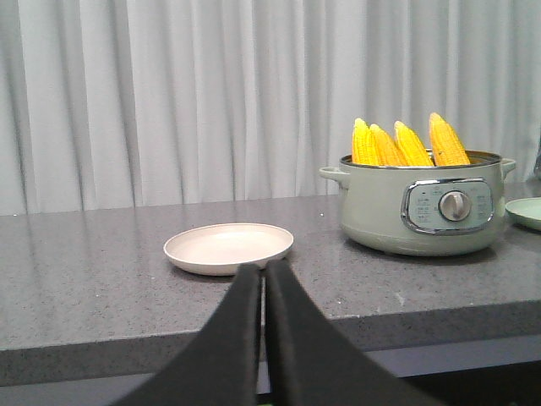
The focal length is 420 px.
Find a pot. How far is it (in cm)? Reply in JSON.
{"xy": [410, 211], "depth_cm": 56.4}
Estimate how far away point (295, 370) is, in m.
0.069
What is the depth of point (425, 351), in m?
0.476
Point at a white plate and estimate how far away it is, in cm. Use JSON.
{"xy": [211, 249], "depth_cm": 66.3}
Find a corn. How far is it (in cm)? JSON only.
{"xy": [448, 150], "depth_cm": 69.0}
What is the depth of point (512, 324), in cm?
47.3
